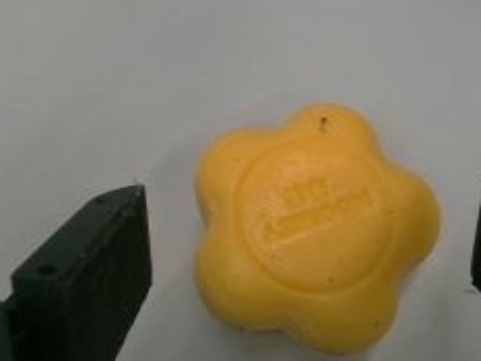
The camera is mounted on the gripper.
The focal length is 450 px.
Do you know how wide the yellow soap is? [mm] -> To fit around the yellow soap, the fingers should spread 58 mm.
